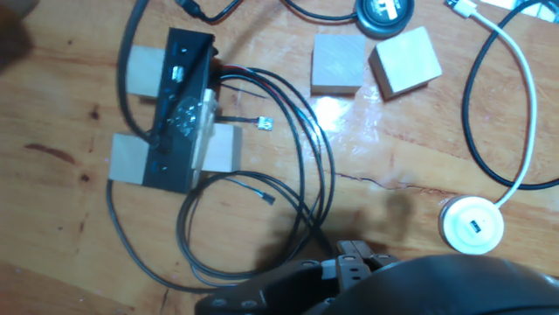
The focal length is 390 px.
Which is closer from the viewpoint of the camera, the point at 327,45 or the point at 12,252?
the point at 327,45

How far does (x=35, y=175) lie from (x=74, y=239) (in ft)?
0.283

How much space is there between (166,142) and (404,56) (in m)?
0.238

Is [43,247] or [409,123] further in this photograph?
[43,247]

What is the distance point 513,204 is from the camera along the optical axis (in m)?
0.420

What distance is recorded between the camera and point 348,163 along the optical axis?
43.1 cm

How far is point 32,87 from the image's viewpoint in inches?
17.89

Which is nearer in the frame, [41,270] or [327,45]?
[327,45]

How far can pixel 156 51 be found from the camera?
38.8cm

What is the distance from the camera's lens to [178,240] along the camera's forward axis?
1.442 feet

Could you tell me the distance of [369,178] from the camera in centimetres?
43.0

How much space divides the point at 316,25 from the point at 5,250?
441mm

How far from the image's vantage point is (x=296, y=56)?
1.423ft

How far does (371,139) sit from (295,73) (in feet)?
0.360

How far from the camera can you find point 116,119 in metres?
0.448

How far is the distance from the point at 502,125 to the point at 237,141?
0.921 feet

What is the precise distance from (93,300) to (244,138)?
0.253m

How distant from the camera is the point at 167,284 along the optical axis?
0.445 meters

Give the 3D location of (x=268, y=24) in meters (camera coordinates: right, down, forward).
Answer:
(-0.018, -0.147, 0.435)

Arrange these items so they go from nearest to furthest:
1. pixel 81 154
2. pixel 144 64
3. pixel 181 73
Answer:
pixel 181 73 < pixel 144 64 < pixel 81 154

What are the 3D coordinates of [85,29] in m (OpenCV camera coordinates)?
(-0.226, -0.147, 0.449)

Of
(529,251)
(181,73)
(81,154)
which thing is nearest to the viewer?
(181,73)

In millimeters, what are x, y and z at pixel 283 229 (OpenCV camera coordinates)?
(-2, 78, 436)
